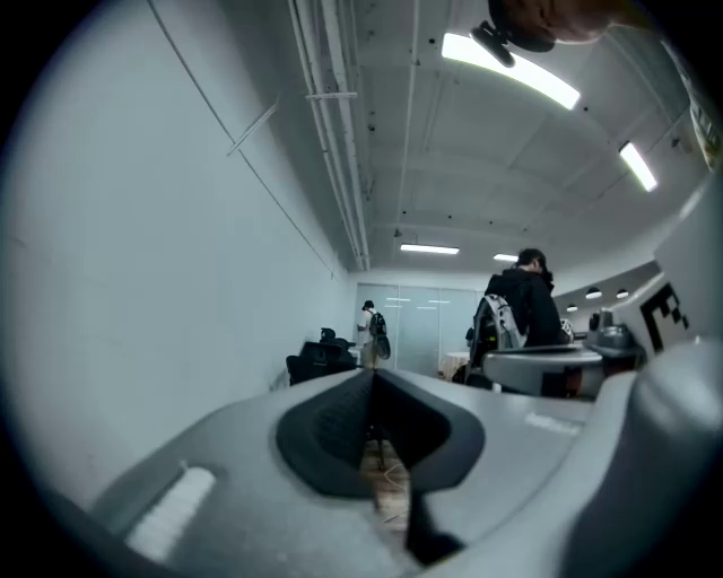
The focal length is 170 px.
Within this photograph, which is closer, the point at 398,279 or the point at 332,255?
the point at 332,255

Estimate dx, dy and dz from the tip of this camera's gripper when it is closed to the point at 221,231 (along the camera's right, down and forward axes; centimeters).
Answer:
(-85.9, -38.9, 69.2)

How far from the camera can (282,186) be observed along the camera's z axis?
1324mm

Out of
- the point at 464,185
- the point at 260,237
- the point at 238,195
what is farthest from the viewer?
the point at 464,185

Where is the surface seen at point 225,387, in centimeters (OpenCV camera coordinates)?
(-91.6, 64.6, 82.8)

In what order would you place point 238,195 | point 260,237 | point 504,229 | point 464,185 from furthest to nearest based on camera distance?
point 504,229 > point 464,185 > point 260,237 > point 238,195

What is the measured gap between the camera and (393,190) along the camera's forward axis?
9.377ft

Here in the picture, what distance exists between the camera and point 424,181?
2582mm

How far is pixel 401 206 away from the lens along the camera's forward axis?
3.29 metres

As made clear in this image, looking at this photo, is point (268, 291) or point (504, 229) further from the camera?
point (504, 229)

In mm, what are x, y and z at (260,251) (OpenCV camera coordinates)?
(-816, -290, 1176)

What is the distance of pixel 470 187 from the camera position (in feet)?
8.25

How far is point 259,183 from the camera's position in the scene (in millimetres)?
1024

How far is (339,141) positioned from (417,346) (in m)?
4.09

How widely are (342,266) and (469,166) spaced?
305.0 centimetres

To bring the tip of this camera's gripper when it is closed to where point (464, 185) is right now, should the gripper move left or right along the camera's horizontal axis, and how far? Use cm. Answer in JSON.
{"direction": "right", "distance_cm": 173.5}

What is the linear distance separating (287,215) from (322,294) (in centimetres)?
138.1

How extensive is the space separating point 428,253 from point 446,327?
1970 mm

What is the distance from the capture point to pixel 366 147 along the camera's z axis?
200.2cm

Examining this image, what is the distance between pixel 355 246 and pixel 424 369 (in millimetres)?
3279

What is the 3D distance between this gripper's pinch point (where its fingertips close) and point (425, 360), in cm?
435.3

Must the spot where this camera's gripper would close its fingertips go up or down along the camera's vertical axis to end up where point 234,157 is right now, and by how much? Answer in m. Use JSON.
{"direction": "up", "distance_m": 0.872}

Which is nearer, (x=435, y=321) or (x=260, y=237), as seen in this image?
(x=260, y=237)

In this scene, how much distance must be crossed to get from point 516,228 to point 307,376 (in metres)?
5.10

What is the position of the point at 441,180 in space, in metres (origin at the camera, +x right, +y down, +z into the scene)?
(1.281, -1.867, 2.494)

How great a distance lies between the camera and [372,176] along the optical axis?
256.6cm

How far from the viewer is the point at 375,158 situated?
87.96 inches
